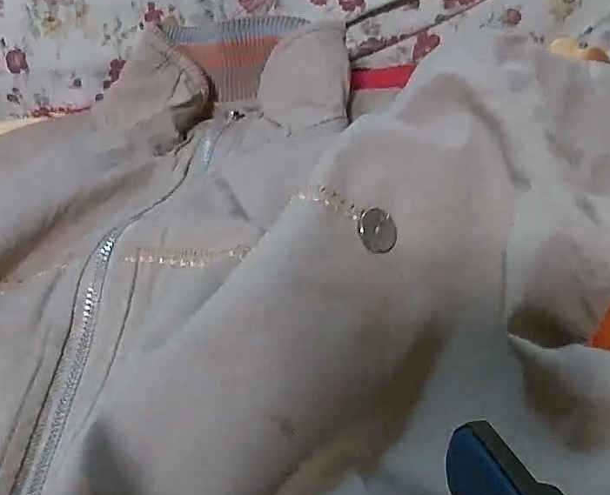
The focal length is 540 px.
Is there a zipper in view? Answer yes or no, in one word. Yes
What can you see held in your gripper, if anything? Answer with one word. Nothing
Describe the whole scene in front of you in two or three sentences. A beige jacket with a metal zipper and a striped ribbed inner collar is spread out over a floral fabric. Lines of light decorative stitching run across its chest, and a small round silvery disc sits at the end of one of them. A dark blue and black piece, probably part of the gripper, pokes in at the lower right, and a bit of orange shows at the right edge.
Point (531,219) and point (240,9): how much farther off is the second one? A rough figure will do. Just about 8 inches.
How far does point (299,338) lie from the point of view of this shot? A rough figure will do. It's 5 inches away.
